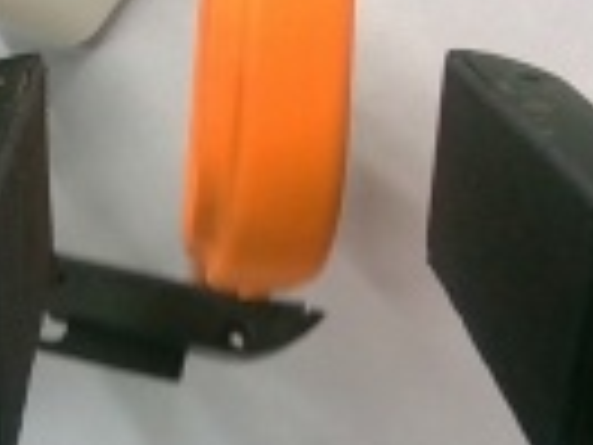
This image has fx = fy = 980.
How far is pixel (294, 20) from me, looking through this camera? Reply in plain English.
Answer: Seen from the camera, pixel (294, 20) lies at a depth of 10.2 cm.
Compare the depth of pixel (289, 249) and pixel (357, 348); which is closer to the camera? Reply in plain English.
Answer: Of pixel (357, 348) and pixel (289, 249), the one nearer the lens is pixel (289, 249).
If I drew a straight line from pixel (294, 20) to pixel (438, 321), how long would it be? Reply in plain English.
Answer: The distance of pixel (294, 20) from pixel (438, 321) is about 16.2 cm.
How far does pixel (411, 348) lie from the point of view of this shot? Reply in plain English.
Answer: Measured from the camera, pixel (411, 348) is 25.6 cm away.
Who's farther from the camera here, pixel (438, 321) or pixel (78, 303)? Reply in plain English.
Answer: Of pixel (438, 321) and pixel (78, 303), the one sitting further away is pixel (438, 321).
Calculate the distance from pixel (411, 348) to pixel (357, 348). Reply in plain English.
Answer: The direct distance between pixel (411, 348) and pixel (357, 348) works out to 1.6 cm.
what's the real distance pixel (78, 303) to pixel (289, 249)
Reply in plain English.
Answer: The estimated distance from pixel (289, 249) to pixel (78, 303) is 3.9 cm.
distance from camera to pixel (74, 343)? Reply in plain English.
Answer: As far as I can tell, pixel (74, 343) is 13.5 cm from the camera.
